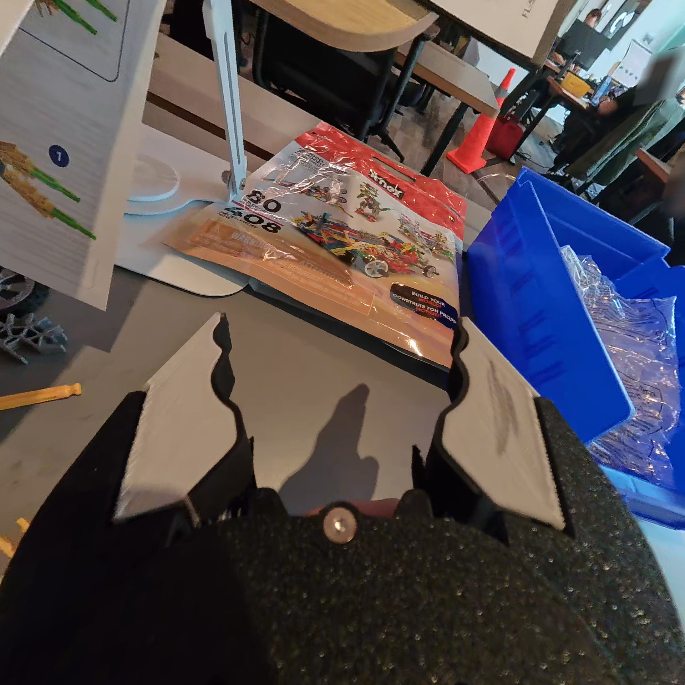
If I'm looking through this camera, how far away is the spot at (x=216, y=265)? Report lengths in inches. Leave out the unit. 8.6
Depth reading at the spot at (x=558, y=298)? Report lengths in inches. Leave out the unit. 7.8
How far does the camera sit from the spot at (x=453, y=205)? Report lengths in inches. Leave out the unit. 16.6
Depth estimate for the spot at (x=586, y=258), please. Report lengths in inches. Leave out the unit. 12.1
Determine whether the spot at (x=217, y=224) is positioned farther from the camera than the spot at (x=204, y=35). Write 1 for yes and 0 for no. 0
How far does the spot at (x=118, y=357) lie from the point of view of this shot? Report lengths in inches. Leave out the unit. 6.5
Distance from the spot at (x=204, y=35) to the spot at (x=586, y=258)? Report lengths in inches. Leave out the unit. 81.0
